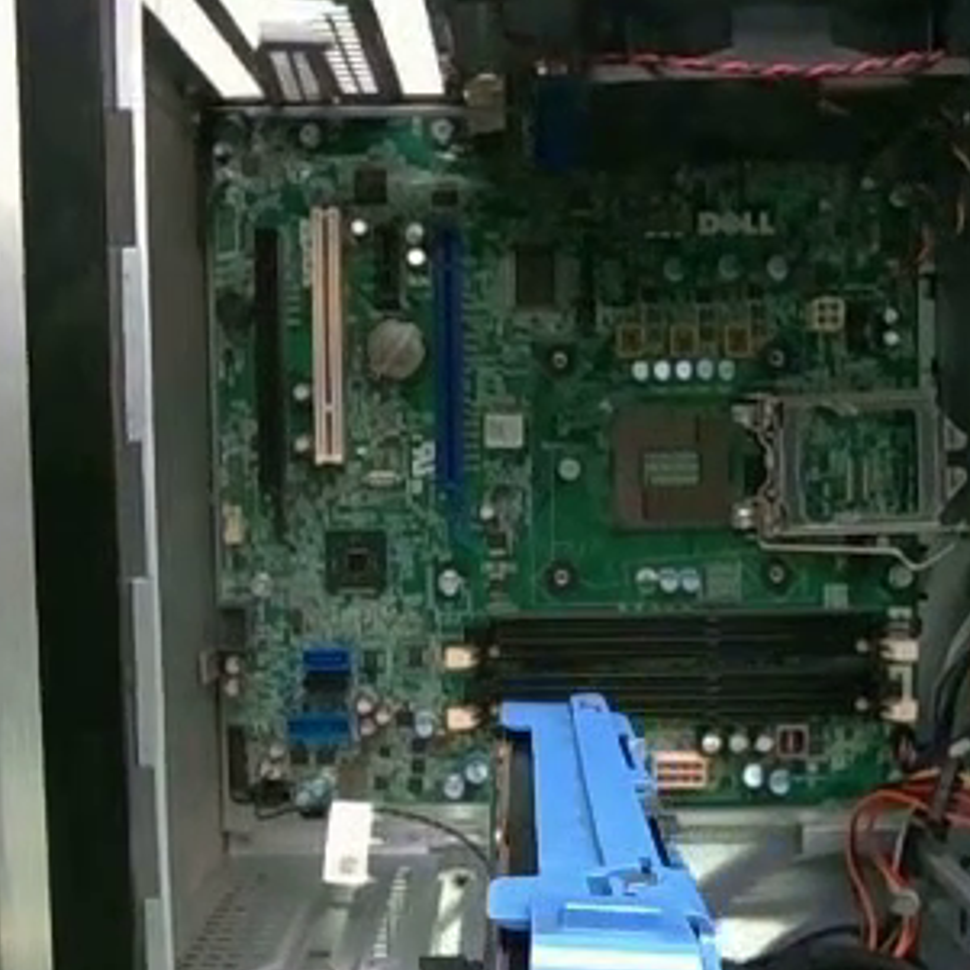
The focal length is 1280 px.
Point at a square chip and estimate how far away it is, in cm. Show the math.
Location: (668, 449)
Edges: (613, 467), (733, 467)
Apparent span = 733 − 613 = 120 px
True span ≈ 4.1 cm
Depth = focal length × true span ÷ apparent span = 1280 × 4.1 ÷ 120 = 43.7 cm
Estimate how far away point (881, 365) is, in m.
0.44
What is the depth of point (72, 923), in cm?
29.4
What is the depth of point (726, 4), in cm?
29.3
